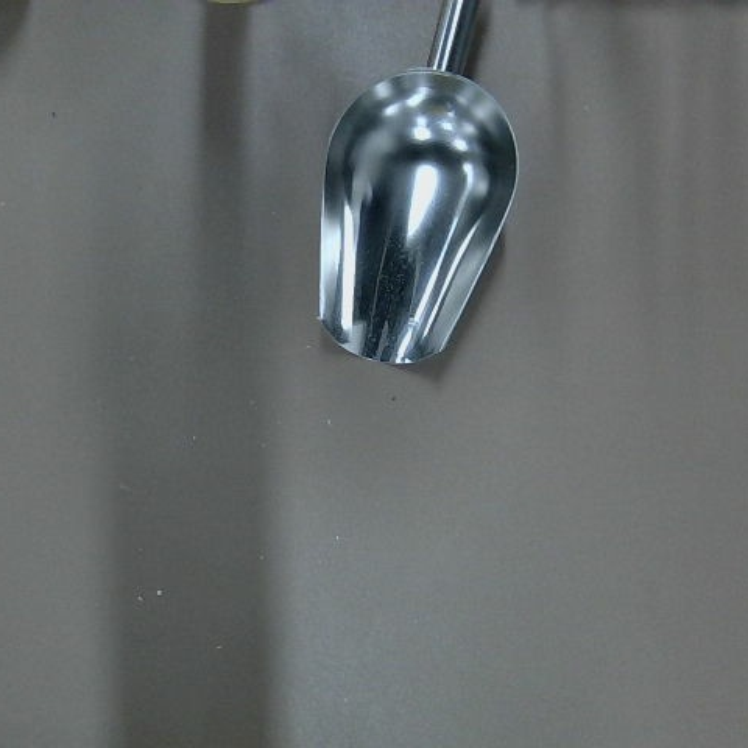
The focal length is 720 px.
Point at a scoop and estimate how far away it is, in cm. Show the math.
Location: (418, 218)
Opposite edges: (324, 173), (515, 188)
Size in pixels = √((515 - 324)² + (188 - 173)²) = 192 px
True size ≈ 9.7 cm
Distance = focal length × true size / size in pixels = 720 × 9.7 / 192 = 36.4 cm
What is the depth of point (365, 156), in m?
0.37
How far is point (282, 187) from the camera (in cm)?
40.5
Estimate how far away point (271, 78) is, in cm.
40.9
